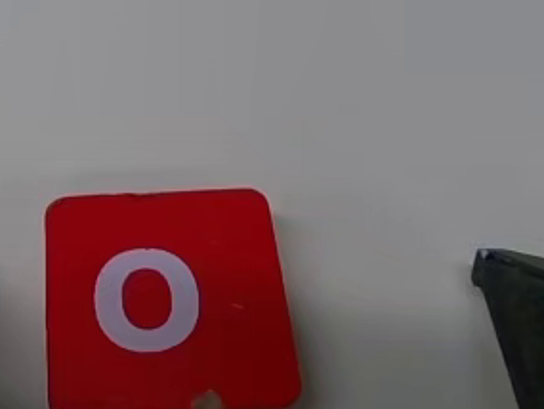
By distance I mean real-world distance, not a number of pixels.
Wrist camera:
Straight-line distance, pixel (294,358) to pixel (445,251)? Round it. -> The vector from pixel (294,358) to pixel (445,251) has a length of 3 centimeters.
What distance is pixel (113,226) from the camera at? Round it. -> From the lens, pixel (113,226) is about 9 centimeters away.
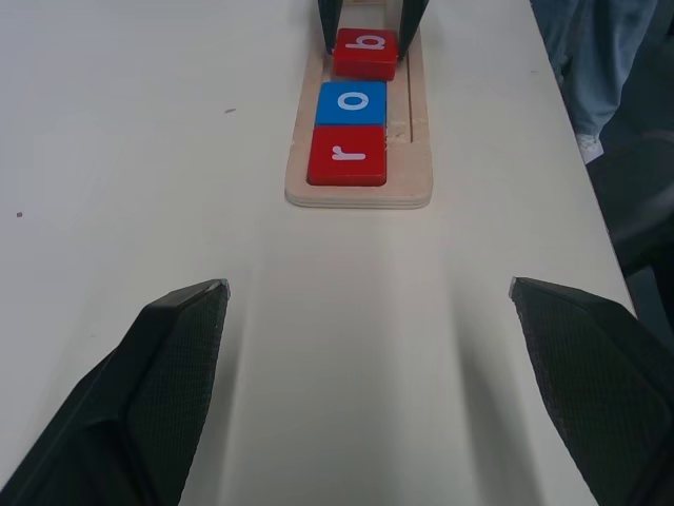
Straight-line distance, pixel (248,402) to pixel (183,371)? Round it. -> The vector from pixel (248,402) to pixel (183,371) has a length of 6 centimeters.
What distance is pixel (360,461) from the camera at? Round it. -> From the lens, pixel (360,461) is about 12 centimeters away.
